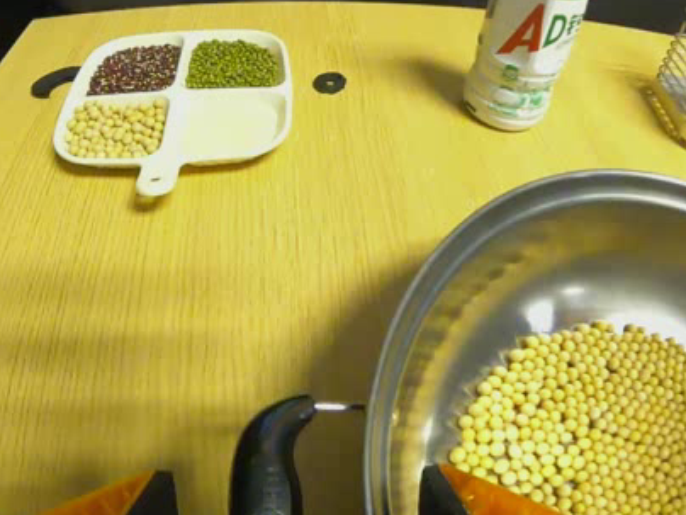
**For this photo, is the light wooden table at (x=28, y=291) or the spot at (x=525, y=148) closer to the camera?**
The light wooden table at (x=28, y=291)

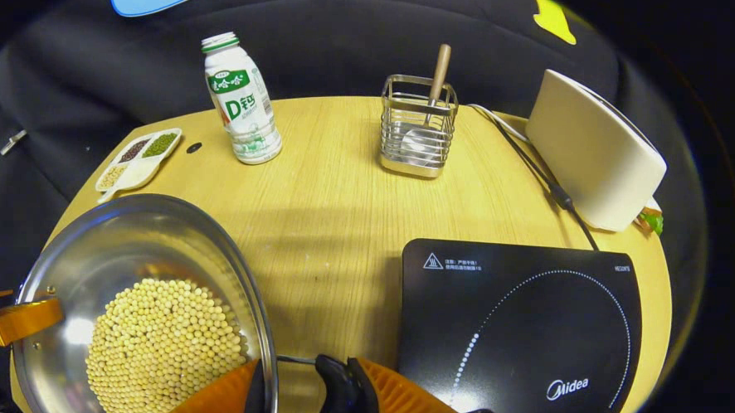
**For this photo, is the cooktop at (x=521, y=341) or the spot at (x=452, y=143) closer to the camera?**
The cooktop at (x=521, y=341)

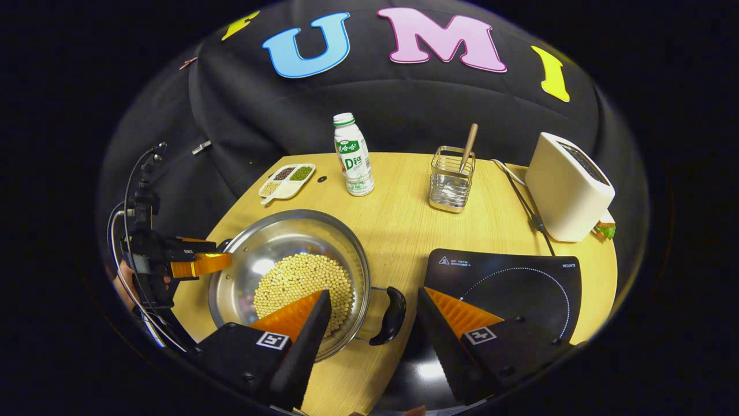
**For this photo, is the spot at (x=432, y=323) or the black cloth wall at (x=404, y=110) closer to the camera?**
The spot at (x=432, y=323)

